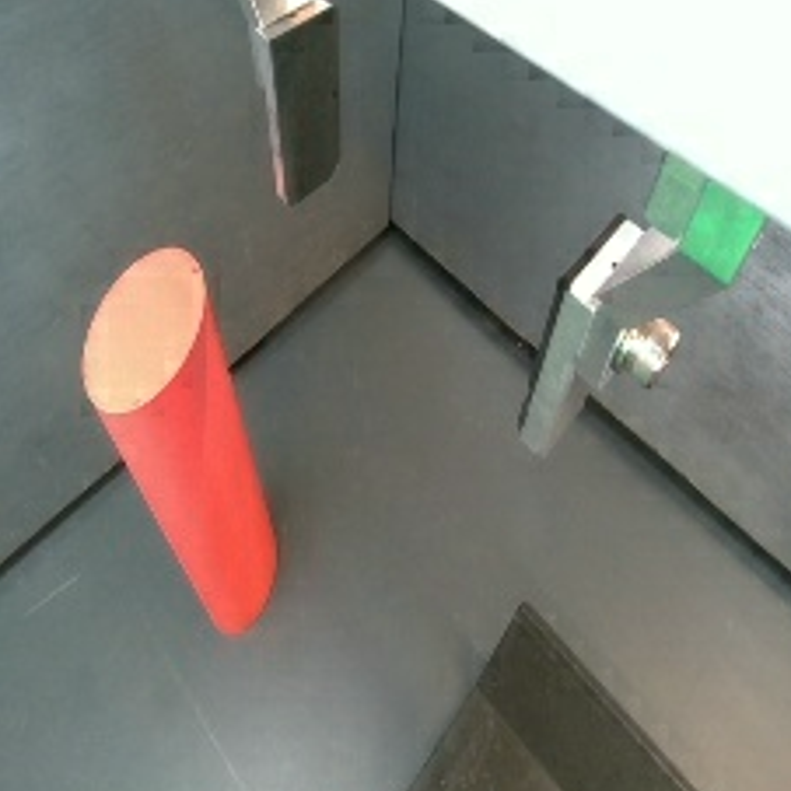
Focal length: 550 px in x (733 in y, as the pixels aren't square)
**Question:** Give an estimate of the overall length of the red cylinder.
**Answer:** Somewhere around 153mm.

